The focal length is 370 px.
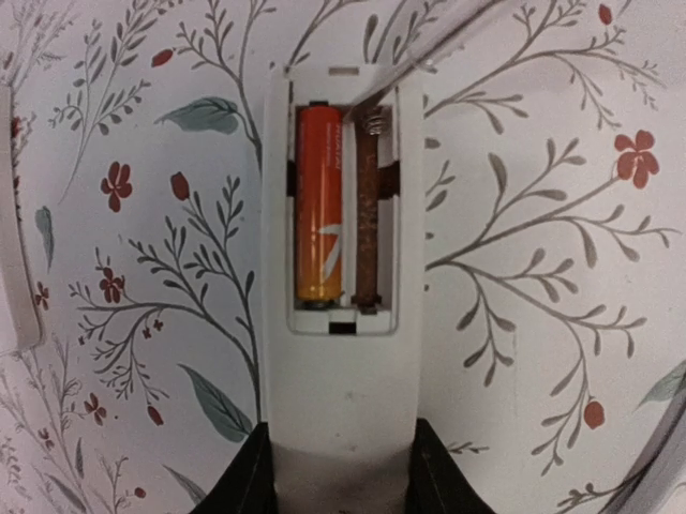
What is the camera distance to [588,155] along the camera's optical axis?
83 millimetres

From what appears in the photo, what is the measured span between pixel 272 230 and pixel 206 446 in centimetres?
8.6

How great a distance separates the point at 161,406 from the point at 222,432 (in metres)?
0.026

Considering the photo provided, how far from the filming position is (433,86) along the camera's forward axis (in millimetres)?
91

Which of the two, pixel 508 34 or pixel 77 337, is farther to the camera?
pixel 77 337

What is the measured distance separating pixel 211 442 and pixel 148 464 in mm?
39

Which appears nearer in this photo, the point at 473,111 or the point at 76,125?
the point at 473,111

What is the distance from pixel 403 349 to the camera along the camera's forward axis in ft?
0.253

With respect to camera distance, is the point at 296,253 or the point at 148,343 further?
the point at 148,343

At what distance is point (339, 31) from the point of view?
0.095 metres

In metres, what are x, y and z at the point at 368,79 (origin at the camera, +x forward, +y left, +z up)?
(0.076, -0.006, 0.039)

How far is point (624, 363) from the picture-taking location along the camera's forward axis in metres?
0.083

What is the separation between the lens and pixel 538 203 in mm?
87

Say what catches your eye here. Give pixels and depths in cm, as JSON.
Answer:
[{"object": "white remote control", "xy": [341, 375], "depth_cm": 7.7}, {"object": "spring", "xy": [373, 122], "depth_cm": 7.9}]

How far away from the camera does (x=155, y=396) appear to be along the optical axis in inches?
4.44

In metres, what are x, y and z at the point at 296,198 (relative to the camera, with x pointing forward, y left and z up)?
(0.078, 0.009, 0.012)

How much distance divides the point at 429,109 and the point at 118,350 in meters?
0.132

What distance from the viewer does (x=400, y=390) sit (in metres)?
0.077
